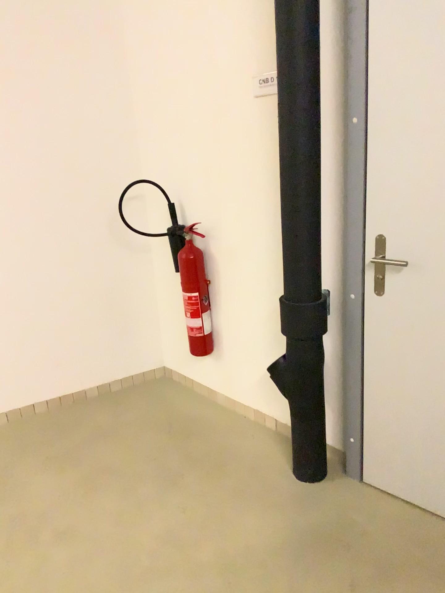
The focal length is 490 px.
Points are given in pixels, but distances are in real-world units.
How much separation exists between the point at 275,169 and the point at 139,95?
1.03 meters

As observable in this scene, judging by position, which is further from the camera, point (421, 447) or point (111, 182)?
point (111, 182)

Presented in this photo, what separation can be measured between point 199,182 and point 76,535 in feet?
5.55

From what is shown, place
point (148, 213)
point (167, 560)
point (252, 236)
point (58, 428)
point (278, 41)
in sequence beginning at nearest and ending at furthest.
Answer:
point (278, 41) → point (167, 560) → point (252, 236) → point (58, 428) → point (148, 213)

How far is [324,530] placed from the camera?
74.4 inches

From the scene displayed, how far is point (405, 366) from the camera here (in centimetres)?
183

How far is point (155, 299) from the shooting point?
305 cm

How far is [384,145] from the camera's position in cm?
166

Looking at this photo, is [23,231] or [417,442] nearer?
[417,442]

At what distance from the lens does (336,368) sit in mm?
2166

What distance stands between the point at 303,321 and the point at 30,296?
1598 mm

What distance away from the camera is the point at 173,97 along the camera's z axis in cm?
249

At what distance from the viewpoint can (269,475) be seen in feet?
7.25

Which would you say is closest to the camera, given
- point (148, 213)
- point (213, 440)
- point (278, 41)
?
point (278, 41)

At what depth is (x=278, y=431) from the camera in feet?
8.25

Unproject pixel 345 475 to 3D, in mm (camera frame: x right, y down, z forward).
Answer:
(547, 817, 2174)

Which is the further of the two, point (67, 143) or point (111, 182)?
point (111, 182)

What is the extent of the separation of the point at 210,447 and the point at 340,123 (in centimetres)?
162

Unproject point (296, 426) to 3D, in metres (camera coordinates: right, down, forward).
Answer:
(0.32, 0.57, 2.07)

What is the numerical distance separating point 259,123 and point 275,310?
0.85m

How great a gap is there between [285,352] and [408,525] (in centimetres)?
80

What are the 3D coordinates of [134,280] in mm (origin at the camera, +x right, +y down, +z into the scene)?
(-530, -59, 2994)

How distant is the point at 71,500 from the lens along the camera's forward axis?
216 centimetres
